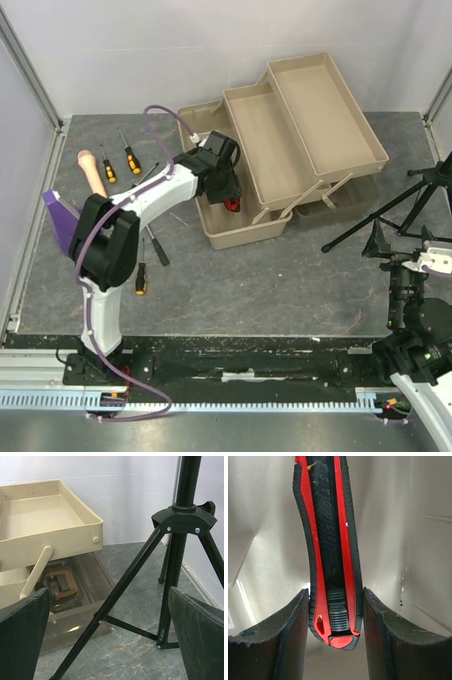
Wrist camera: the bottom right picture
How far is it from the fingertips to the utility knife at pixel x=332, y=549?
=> The gap is 40 mm.
